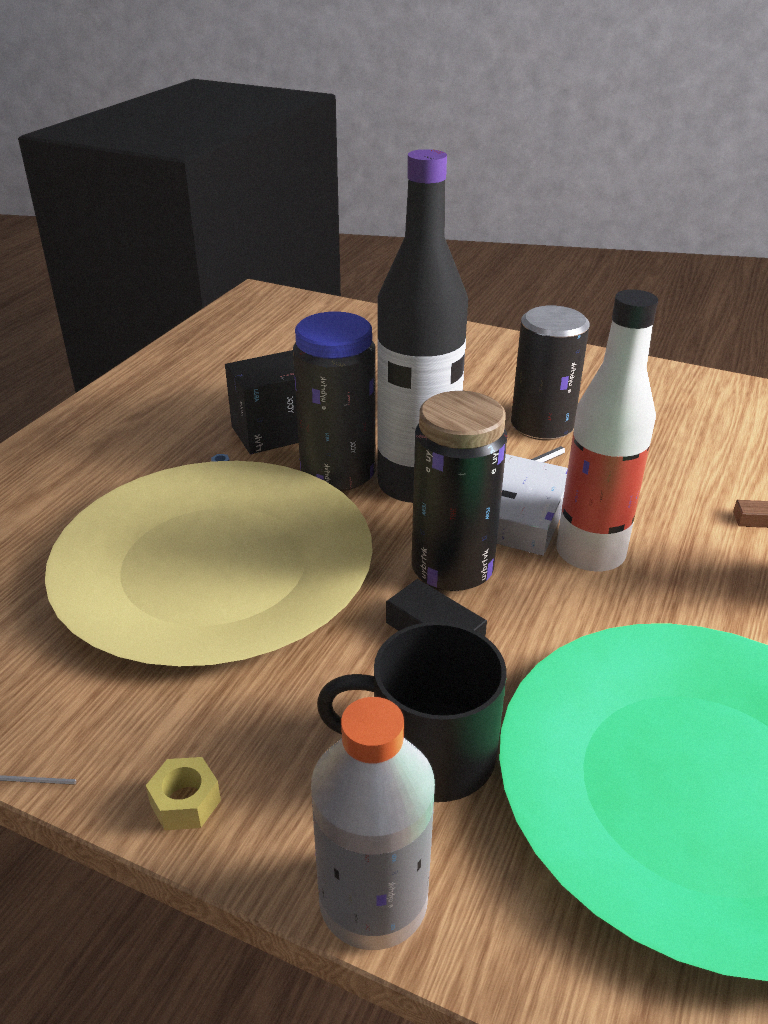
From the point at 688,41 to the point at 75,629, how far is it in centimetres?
332.2

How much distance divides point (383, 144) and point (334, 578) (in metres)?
3.185

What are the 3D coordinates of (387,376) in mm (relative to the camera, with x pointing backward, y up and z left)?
(-773, 116, -3)

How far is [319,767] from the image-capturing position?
45.9 cm

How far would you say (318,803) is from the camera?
0.447 m

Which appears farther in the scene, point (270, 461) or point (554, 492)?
point (270, 461)

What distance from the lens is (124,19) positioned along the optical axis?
3414 millimetres

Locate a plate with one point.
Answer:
(208,563)

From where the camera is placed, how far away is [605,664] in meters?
0.653

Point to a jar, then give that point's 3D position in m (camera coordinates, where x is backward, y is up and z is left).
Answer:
[336, 398], at (-0.785, 0.099, 0.041)

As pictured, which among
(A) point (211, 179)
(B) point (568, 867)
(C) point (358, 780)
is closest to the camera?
(C) point (358, 780)

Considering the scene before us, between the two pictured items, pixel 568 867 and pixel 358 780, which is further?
pixel 568 867

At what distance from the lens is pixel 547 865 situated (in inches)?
20.32

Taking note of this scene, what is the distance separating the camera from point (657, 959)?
495 mm

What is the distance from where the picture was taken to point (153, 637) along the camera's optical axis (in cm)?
67.8

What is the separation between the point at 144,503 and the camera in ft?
2.672

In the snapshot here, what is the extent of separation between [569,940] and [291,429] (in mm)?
551

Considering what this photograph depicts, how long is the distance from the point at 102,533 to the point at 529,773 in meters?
0.420

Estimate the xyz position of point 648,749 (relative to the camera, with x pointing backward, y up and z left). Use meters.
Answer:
(-0.605, -0.159, -0.177)
